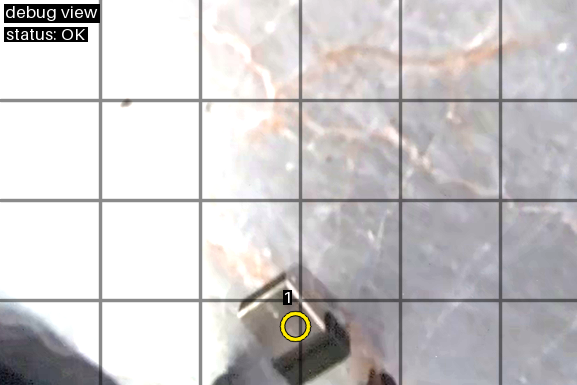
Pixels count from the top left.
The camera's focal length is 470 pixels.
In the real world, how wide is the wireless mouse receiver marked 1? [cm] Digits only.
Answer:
1.7
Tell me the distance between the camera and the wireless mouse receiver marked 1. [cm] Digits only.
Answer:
9.1
